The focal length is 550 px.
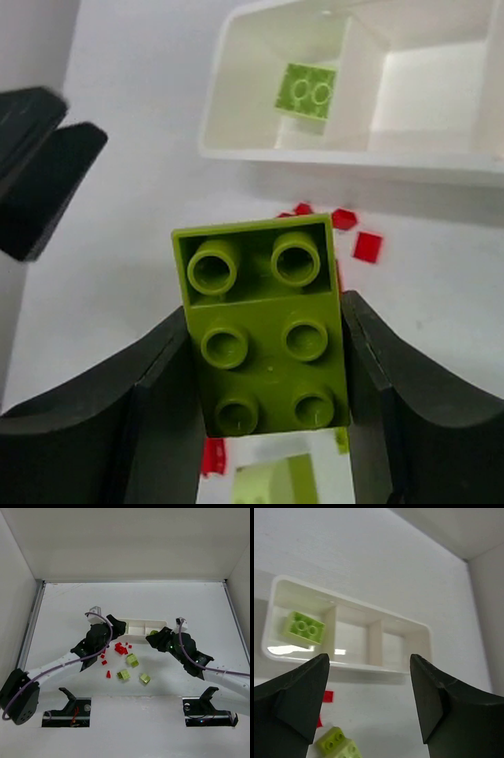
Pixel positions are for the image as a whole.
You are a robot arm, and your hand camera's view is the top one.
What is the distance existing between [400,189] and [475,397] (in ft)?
0.78

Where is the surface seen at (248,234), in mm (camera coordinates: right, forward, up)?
(-1, 117, 4)

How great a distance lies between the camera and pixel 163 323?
0.398ft

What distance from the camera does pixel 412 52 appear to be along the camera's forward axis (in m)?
0.30

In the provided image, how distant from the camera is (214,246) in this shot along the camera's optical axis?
0.11 meters

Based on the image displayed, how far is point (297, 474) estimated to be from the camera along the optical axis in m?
0.31

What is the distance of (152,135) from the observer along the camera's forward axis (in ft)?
1.69

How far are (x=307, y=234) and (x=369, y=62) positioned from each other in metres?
0.23

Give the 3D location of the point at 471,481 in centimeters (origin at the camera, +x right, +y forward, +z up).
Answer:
(1.9, 4.5, -1.9)

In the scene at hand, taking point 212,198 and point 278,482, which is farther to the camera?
point 212,198

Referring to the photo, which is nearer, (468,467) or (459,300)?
(468,467)

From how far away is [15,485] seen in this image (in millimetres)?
51

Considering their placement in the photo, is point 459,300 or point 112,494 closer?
point 112,494

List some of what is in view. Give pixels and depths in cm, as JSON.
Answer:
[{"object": "lime studded brick", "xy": [263, 326], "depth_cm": 11.6}]

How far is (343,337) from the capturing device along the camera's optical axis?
117 mm

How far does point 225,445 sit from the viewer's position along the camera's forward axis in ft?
1.24

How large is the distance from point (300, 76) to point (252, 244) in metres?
0.24

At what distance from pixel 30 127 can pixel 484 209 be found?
0.673ft
